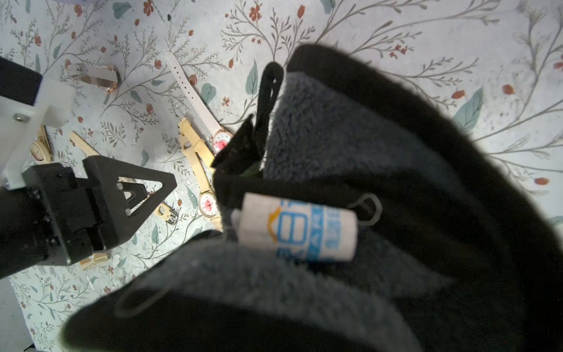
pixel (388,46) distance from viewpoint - 16.9 cm.
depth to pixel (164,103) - 25.1 cm.
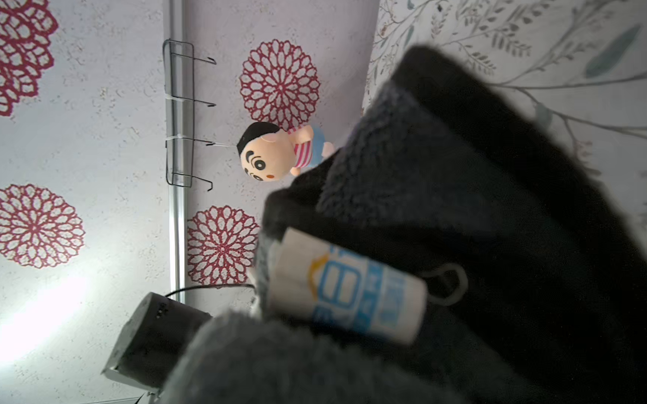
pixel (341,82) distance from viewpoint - 55.5 cm.
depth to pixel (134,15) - 41.7 cm.
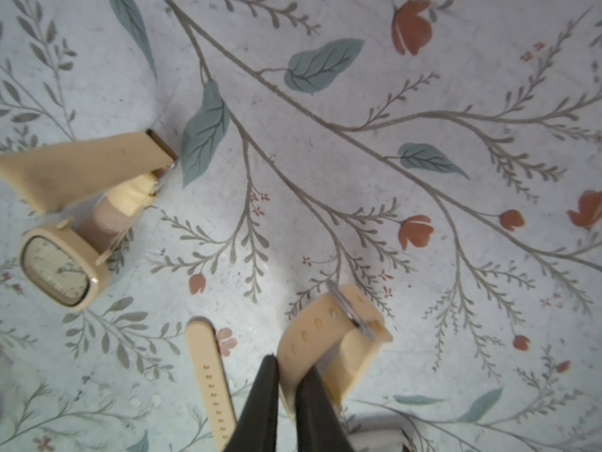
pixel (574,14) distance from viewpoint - 9.5 cm.
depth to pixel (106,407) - 13.6 cm.
